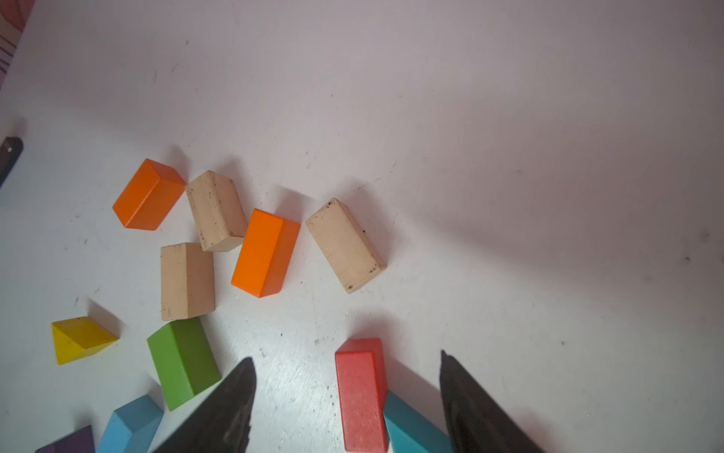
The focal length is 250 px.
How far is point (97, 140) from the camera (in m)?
0.315
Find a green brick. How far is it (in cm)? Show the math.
Pixel: (184, 362)
Edge pixels: (169, 322), (195, 394)
Apparent size = √((195 - 169)² + (394 - 322)²) = 77 px
True size ≈ 6.1 cm
Depth = focal length × true size / apparent size = 250 × 6.1 / 77 = 19.8 cm
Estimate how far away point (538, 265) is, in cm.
17.6
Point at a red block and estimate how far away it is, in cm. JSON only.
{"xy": [358, 357], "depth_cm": 16.9}
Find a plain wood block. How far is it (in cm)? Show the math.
Pixel: (340, 238)
Edge pixels: (321, 207), (367, 282)
Apparent size = √((367 - 321)² + (282 - 207)²) = 88 px
True size ≈ 6.1 cm
Depth = focal length × true size / apparent size = 250 × 6.1 / 88 = 17.3 cm
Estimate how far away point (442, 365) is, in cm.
9.8
